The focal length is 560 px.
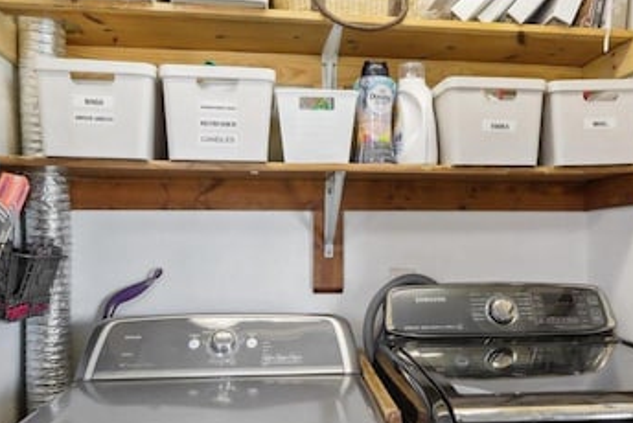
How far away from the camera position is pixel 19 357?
156cm

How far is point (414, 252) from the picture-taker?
6.09ft

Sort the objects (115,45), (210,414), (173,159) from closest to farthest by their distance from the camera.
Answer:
(210,414) → (173,159) → (115,45)

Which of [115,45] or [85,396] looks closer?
[85,396]

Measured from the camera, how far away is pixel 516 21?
156 cm

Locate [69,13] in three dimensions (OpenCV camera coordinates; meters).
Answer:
(-0.62, -0.49, 1.49)

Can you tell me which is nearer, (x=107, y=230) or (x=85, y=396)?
(x=85, y=396)

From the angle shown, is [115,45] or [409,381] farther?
[115,45]

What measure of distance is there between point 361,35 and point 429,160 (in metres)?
0.41

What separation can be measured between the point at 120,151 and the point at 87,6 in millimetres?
372

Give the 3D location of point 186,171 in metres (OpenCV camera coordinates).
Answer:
(-0.34, -0.10, 1.51)

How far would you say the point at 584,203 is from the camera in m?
1.90

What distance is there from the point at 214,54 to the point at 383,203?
704 mm

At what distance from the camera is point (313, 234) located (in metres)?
1.81

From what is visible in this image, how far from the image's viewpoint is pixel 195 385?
4.64 ft

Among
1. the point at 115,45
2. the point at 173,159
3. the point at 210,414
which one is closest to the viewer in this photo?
the point at 210,414

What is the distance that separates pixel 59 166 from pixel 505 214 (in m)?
1.37

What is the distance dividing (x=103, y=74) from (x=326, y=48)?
0.62m

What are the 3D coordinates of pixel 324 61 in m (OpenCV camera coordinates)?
(0.03, -0.45, 1.74)

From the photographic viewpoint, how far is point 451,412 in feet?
3.17

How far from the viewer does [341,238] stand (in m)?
1.82

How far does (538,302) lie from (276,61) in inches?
42.8

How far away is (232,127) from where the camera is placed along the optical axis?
1.40m
